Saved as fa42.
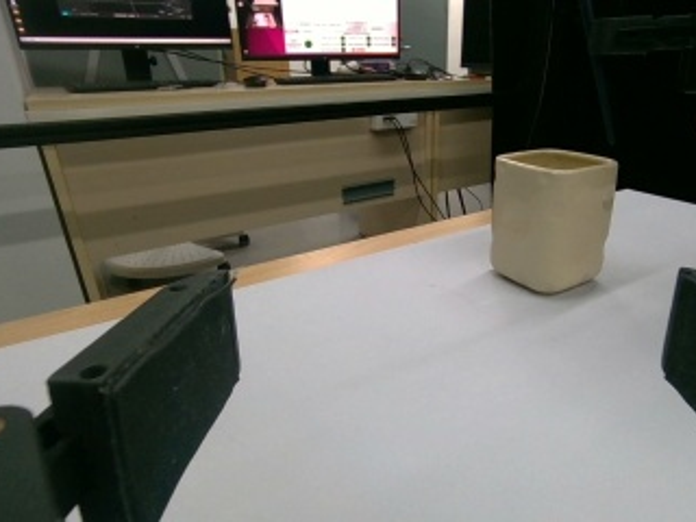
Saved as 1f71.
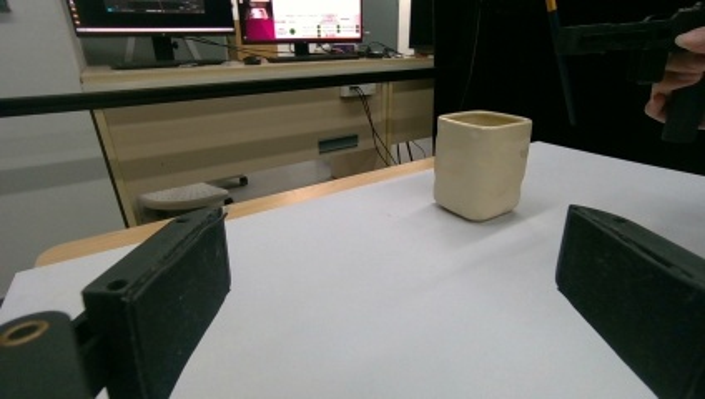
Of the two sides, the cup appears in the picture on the right.
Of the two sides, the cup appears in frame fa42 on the right.
